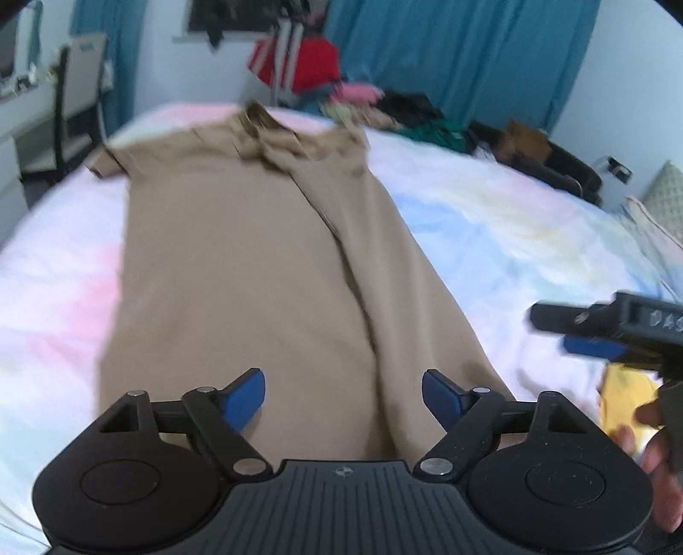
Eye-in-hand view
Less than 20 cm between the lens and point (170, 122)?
no
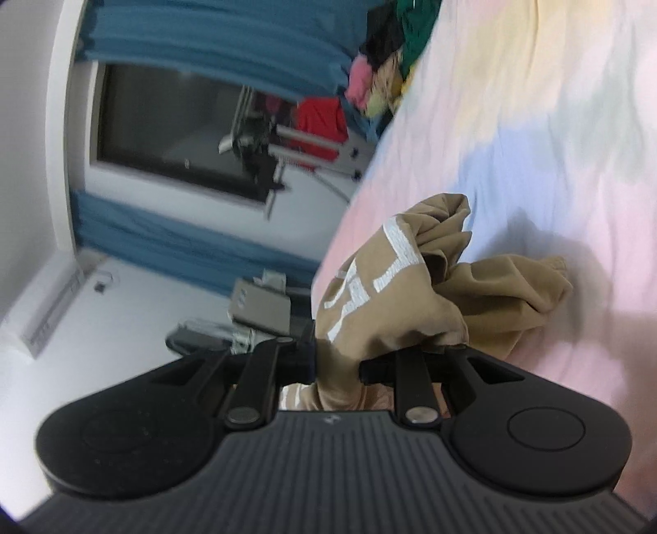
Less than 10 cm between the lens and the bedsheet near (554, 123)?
no
